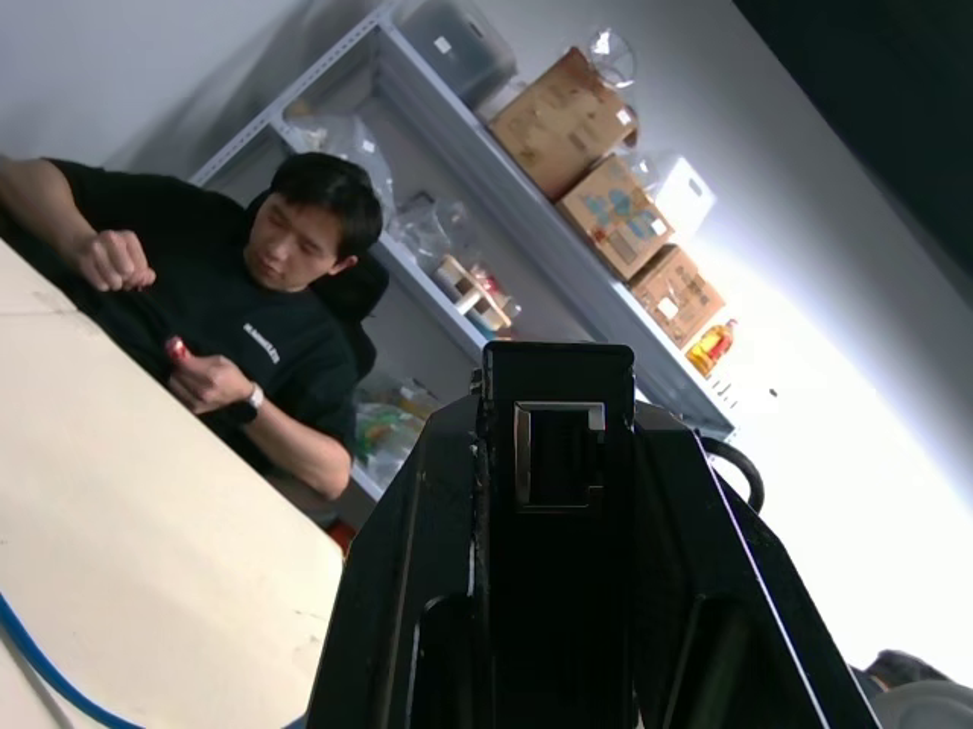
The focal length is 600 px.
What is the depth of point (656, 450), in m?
0.078
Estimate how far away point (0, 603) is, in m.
0.268
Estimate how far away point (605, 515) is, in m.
0.081
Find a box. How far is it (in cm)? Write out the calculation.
Position in the image: (610, 208)
Edges: (586, 180), (654, 254)
Size in the image = √((654 − 586)² + (254 − 180)²) = 100 px
Real size ≈ 26.6 cm
Distance from the camera = focal length × real size ÷ size in the image = 600 × 26.6 ÷ 100 = 159.6 cm
